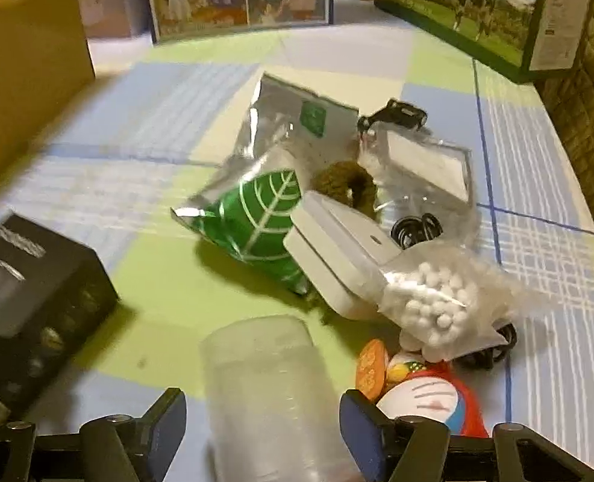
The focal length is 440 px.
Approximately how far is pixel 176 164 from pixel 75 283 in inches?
5.90

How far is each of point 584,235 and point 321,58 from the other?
1.008ft

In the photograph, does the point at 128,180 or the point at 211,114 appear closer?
the point at 128,180

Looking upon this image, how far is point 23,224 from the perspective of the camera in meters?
0.209

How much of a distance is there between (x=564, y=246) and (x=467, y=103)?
0.600 ft

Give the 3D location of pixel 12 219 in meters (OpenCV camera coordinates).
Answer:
(-0.155, -0.016, 0.213)

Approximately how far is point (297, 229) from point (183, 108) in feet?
0.744

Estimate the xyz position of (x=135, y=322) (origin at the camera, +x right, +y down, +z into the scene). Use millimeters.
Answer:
(-84, 41, 221)

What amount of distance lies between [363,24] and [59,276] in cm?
48.9

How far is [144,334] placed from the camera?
0.216m

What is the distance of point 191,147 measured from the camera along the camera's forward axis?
1.089 feet

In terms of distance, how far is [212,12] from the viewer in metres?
0.477

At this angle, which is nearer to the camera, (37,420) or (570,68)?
(37,420)

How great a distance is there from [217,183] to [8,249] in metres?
0.119

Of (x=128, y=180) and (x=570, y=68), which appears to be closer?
(x=128, y=180)

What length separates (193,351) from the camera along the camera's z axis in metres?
0.209

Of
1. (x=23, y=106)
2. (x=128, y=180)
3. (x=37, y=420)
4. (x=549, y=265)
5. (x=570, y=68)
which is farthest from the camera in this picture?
(x=570, y=68)

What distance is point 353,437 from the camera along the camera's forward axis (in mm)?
104

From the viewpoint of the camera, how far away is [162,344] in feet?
0.695

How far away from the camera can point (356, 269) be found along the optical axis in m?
0.177

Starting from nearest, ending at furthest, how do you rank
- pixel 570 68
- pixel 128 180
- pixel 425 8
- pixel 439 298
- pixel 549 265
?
pixel 439 298
pixel 549 265
pixel 128 180
pixel 570 68
pixel 425 8

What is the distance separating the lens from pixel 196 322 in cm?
22.2

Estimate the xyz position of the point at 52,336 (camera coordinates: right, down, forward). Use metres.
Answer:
(-0.112, 0.042, 0.183)
